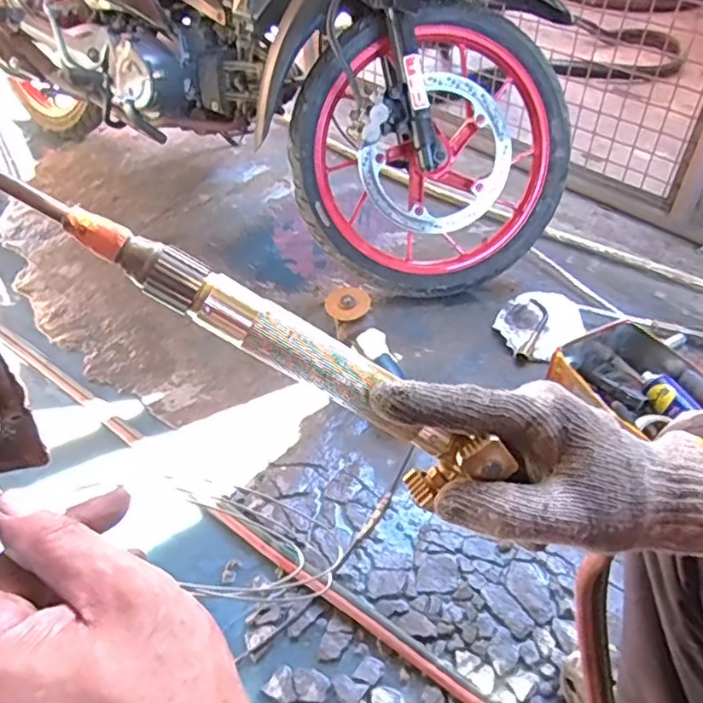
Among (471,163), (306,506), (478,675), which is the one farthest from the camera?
(471,163)

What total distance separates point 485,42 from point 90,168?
1159mm

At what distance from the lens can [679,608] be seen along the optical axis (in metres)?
0.45

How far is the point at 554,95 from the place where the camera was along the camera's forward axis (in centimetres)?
117.6

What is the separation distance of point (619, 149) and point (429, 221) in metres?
0.62

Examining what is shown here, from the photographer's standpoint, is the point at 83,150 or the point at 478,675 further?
the point at 83,150

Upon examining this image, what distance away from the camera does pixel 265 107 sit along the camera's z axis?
1.17 meters

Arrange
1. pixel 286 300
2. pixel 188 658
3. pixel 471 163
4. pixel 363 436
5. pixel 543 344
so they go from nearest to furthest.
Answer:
pixel 188 658
pixel 363 436
pixel 543 344
pixel 286 300
pixel 471 163

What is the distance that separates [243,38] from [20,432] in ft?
3.91

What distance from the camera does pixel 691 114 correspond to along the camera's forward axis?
1348 millimetres

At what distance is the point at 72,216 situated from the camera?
0.913 ft

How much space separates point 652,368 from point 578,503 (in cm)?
92.2

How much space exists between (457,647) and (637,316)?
784 mm

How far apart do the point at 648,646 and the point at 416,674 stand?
304mm

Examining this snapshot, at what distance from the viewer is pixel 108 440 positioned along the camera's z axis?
1038mm

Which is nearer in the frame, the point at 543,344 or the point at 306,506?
the point at 306,506

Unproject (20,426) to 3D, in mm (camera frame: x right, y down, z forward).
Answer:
(-197, 44, 367)

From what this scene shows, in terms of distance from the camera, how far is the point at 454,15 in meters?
1.13

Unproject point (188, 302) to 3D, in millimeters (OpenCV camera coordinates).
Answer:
(-76, -23, 290)

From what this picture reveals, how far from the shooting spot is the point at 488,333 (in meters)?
1.21

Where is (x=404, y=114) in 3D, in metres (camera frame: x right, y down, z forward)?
(0.097, -0.430, 1.119)

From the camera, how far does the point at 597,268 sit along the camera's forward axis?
1.34 m

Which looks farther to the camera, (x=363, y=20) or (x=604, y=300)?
(x=604, y=300)
